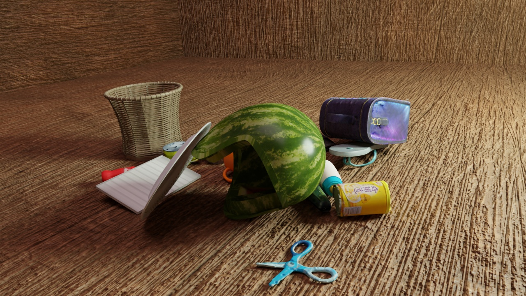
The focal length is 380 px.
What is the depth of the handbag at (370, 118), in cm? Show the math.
Endpoints: (319, 118), (408, 122)
Real span ≈ 25.3 cm
Span in the image = √((408 - 319)² + (122 - 118)²) = 89 px
Distance = focal length · real span / span in the image = 380 · 25.3 / 89 = 108.0 cm
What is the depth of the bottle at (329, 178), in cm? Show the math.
Endpoints: (334, 166), (326, 194)
Real span ≈ 6.8 cm
Span in the image = √((334 - 326)² + (194 - 166)²) = 29 px
Distance = focal length · real span / span in the image = 380 · 6.8 / 29 = 89.1 cm
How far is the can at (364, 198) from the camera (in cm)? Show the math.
Endpoints: (334, 200), (390, 196)
Real span ≈ 11.3 cm
Span in the image = √((390 - 334)² + (200 - 196)²) = 56 px
Distance = focal length · real span / span in the image = 380 · 11.3 / 56 = 76.7 cm
